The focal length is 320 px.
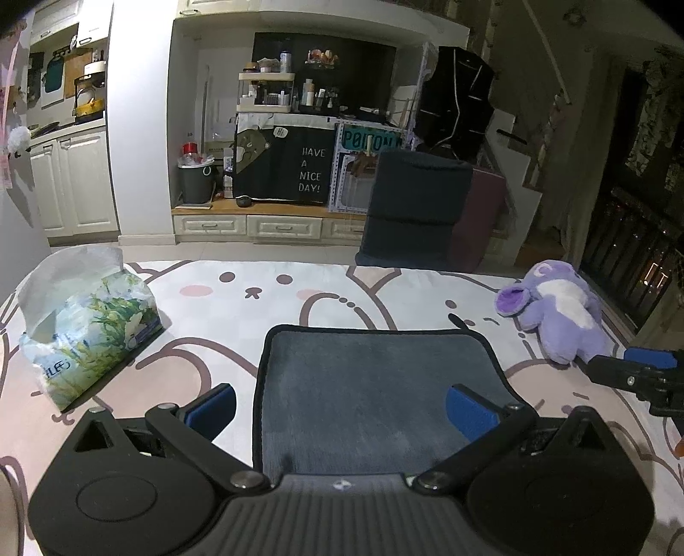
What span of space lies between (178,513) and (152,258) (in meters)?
2.12

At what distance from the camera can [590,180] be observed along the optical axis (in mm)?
2004

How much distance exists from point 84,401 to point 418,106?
1944 mm

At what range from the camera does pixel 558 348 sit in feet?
1.26

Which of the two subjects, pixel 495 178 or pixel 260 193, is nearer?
pixel 495 178

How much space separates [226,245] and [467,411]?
82.17 inches

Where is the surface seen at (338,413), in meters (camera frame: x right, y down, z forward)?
(-0.002, 0.097, 0.296)

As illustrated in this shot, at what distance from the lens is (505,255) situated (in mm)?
2324

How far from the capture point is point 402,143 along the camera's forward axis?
1.73m

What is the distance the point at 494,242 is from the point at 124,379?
248.5 centimetres

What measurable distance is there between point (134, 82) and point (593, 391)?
7.552ft

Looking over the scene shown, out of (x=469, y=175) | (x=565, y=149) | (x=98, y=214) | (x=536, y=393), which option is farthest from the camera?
(x=565, y=149)

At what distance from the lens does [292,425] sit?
275mm

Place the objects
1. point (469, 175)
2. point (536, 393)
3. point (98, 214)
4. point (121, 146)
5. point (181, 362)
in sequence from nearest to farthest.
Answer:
1. point (181, 362)
2. point (536, 393)
3. point (469, 175)
4. point (121, 146)
5. point (98, 214)

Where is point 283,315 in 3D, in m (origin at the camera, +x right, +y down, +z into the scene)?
(-0.075, 0.005, 0.415)

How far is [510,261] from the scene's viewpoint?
2.37m

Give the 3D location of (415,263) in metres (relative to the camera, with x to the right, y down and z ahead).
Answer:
(0.288, -0.187, 1.202)

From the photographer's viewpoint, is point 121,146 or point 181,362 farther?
point 121,146

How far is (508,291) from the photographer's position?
1.678ft

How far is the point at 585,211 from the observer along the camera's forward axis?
84.29 inches

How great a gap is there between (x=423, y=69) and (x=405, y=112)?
12.67 inches

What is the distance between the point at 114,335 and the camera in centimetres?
27.9
